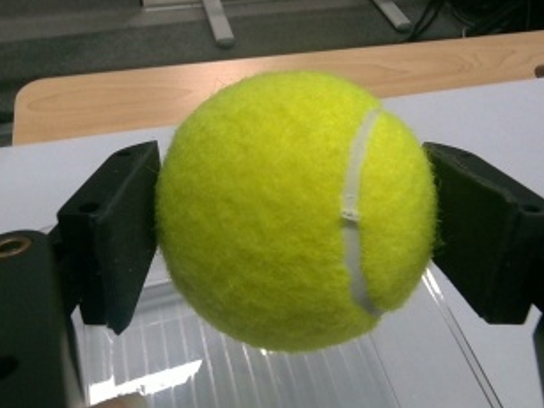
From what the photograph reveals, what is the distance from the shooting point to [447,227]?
0.097m

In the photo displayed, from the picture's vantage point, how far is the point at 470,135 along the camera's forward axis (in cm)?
32.8

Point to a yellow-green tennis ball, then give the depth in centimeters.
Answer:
(296, 210), 7.6 centimeters

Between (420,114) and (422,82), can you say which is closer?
(420,114)

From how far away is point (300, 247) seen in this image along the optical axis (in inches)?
3.02

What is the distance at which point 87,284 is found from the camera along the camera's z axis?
78mm

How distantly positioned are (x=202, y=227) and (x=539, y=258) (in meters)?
0.070

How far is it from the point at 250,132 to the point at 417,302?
193mm

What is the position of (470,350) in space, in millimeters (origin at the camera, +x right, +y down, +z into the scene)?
(113, 83, 221)

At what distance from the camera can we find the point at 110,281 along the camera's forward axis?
78mm

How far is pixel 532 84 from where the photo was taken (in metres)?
0.382

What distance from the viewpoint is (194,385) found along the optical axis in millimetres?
187

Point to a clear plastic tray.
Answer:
(243,373)

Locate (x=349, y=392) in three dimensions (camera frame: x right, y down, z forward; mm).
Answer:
(40, 96, 196)

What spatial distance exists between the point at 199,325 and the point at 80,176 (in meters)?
0.134

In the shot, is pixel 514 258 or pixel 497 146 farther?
pixel 497 146

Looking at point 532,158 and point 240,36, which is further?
point 240,36

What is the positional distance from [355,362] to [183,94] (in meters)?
0.261

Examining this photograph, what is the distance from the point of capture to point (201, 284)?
0.285ft
